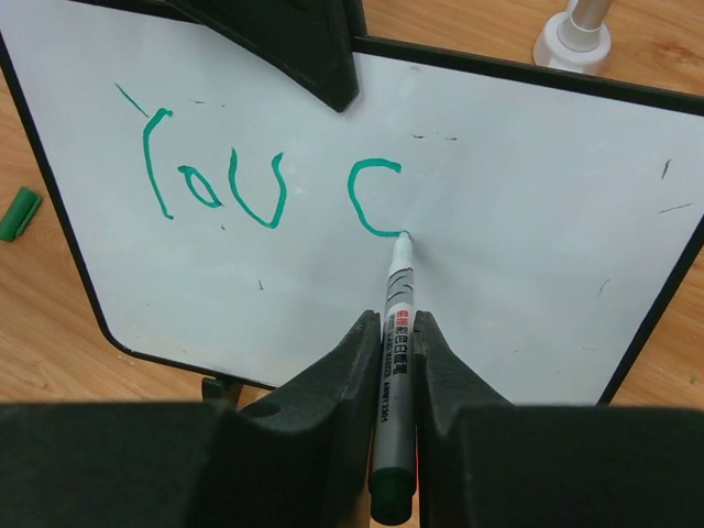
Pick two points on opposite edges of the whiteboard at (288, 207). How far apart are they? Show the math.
True span: about 29.3 cm
Edges: (44, 177), (692, 259)
Span in pixels = sqrt((692 - 44)^2 + (259 - 177)^2) = 653 px
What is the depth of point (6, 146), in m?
0.367
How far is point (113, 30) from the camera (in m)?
0.176
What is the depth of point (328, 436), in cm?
6.1
